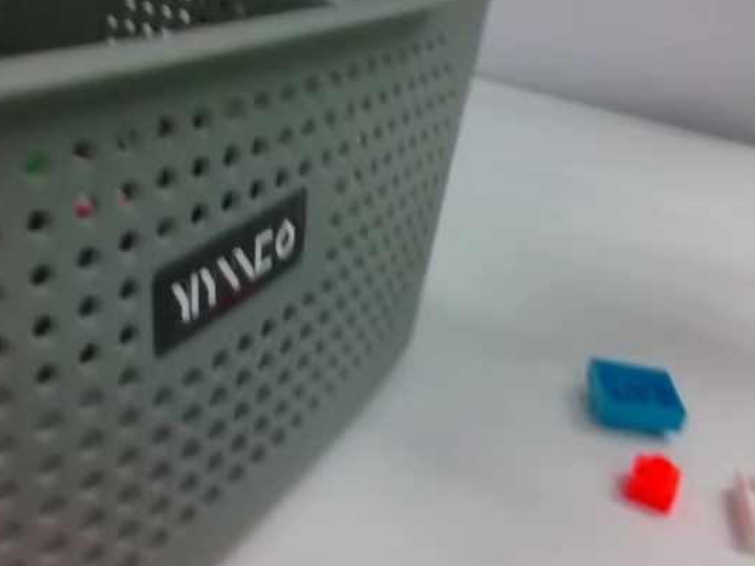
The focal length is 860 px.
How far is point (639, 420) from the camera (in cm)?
33.8
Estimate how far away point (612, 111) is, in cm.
78.1
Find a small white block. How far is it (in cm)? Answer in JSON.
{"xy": [744, 489], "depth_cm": 30.6}
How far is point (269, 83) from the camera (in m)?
0.186
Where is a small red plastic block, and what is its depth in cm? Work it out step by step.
Location: (651, 485)
Endpoints: (645, 504), (664, 456)
Span in pixels = √((664 − 645)² + (504 − 456)²) = 52 px
Physical span ≈ 1.8 cm
Distance from the camera = focal length × physical span ÷ span in pixels = 860 × 1.8 ÷ 52 = 29.8 cm
